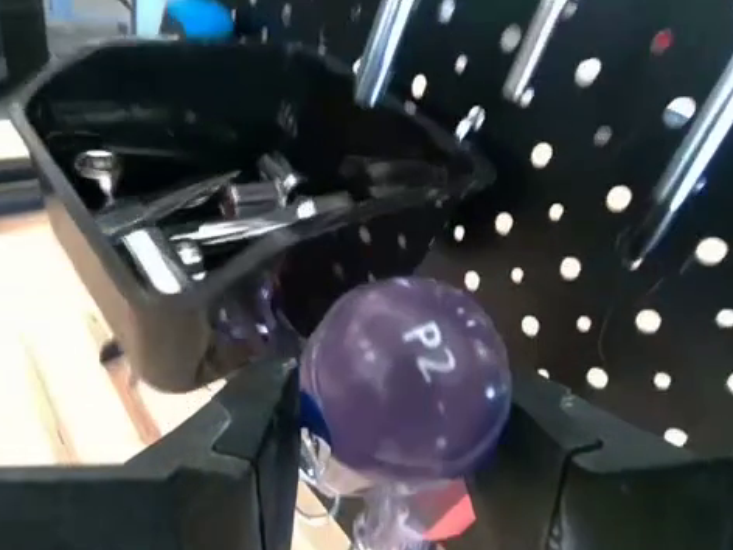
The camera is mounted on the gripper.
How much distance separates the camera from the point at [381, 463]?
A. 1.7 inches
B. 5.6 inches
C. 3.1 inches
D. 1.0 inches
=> C. 3.1 inches
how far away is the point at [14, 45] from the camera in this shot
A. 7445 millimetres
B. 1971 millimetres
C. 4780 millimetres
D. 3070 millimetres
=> B. 1971 millimetres
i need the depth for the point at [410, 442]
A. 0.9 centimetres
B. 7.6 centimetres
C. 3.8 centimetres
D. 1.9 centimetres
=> B. 7.6 centimetres
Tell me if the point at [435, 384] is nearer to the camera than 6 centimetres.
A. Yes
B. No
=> B. No
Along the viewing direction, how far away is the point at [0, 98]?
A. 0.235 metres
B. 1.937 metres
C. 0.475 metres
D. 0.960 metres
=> B. 1.937 metres
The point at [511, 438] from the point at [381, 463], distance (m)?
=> 0.020 metres.
